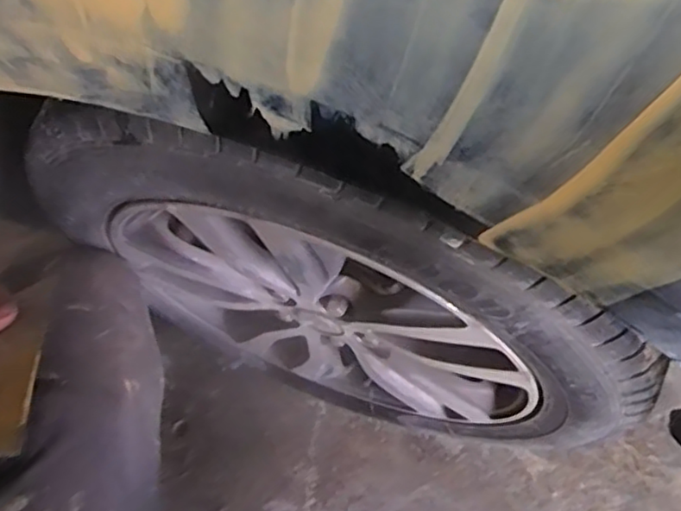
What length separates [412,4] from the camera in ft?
0.685

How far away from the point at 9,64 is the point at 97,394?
338 millimetres

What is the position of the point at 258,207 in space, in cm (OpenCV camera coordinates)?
(-5.5, -3.2, 44.1)

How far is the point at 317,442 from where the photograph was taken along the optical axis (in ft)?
2.998

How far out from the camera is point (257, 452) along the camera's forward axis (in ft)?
2.978

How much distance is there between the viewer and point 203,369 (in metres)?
0.985

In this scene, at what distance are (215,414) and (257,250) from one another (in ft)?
1.499

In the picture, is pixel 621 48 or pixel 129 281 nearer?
pixel 621 48

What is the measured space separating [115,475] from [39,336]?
0.143m

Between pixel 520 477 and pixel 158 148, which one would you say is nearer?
pixel 158 148

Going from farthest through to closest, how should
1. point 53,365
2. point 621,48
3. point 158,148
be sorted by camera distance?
point 53,365 > point 158,148 > point 621,48

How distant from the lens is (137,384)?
0.629 meters

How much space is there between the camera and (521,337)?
0.448 meters

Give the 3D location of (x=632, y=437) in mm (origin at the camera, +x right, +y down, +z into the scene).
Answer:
(411, 256, 914)

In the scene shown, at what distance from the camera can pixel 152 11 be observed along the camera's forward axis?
0.817 ft

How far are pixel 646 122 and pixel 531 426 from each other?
0.493 m

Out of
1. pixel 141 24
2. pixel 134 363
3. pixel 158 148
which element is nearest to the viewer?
pixel 141 24

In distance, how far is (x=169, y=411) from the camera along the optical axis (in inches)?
37.06

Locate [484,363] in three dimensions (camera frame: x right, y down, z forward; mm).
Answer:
(121, 91, 544)

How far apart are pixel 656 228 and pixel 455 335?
26.3 centimetres

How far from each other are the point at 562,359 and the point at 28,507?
0.426 meters

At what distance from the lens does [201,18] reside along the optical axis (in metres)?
0.244

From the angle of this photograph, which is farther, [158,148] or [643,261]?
[158,148]
